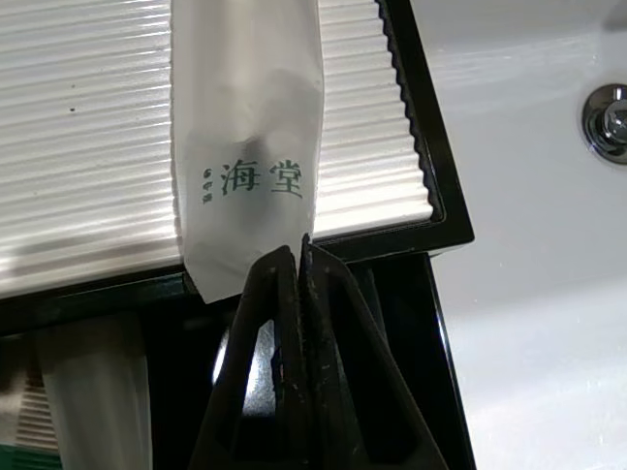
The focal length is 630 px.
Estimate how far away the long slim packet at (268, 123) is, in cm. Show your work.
True size ≈ 3.7 cm
Opposite edges: (172, 123), (322, 123)
Apparent size = 322 - 172 = 150 px
Depth = focal length · true size / apparent size = 630 · 3.7 / 150 = 15.5 cm
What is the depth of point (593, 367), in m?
0.358
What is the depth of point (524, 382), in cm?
35.3
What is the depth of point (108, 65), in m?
0.164
